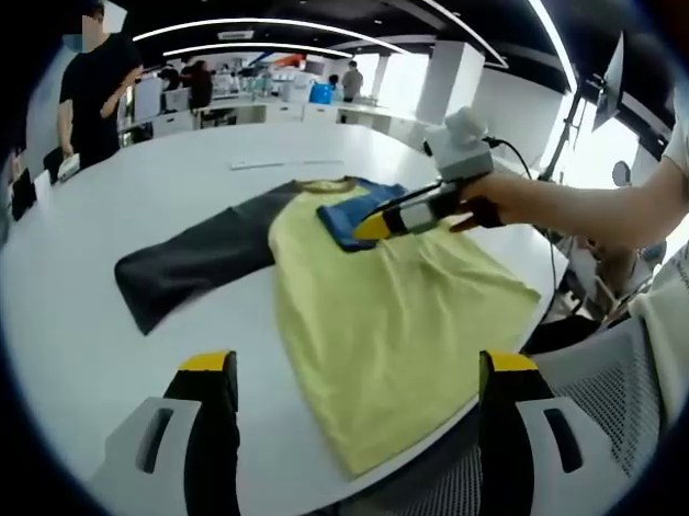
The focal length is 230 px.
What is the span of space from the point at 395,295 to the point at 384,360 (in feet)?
0.248

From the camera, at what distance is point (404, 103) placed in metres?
4.248

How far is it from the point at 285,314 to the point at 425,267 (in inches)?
6.89

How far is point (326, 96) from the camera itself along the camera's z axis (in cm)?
215.6

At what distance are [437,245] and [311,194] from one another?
0.215 m

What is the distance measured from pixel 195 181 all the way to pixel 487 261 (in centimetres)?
56.2

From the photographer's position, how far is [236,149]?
0.569 metres

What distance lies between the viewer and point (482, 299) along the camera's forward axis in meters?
0.247

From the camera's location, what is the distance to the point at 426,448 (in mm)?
125

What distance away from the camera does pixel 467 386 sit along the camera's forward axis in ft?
0.550

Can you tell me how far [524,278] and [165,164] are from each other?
0.871m

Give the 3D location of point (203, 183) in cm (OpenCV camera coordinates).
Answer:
(-28.7, -15.0, 39.4)

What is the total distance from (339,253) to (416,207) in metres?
0.102

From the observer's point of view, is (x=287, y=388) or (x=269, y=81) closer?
(x=287, y=388)

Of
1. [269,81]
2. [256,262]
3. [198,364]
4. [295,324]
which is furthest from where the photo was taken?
[269,81]

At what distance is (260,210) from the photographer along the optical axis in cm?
31.3

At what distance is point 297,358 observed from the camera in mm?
170

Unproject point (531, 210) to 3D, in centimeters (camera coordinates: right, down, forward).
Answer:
(20.1, -5.1, 18.8)

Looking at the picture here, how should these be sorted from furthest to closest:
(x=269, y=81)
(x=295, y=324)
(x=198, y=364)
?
1. (x=269, y=81)
2. (x=295, y=324)
3. (x=198, y=364)

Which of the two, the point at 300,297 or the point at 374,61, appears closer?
the point at 300,297

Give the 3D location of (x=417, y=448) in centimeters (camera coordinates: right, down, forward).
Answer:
(5.2, 14.4, 12.5)

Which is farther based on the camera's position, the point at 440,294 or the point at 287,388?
the point at 440,294

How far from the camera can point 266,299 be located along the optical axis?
0.699ft
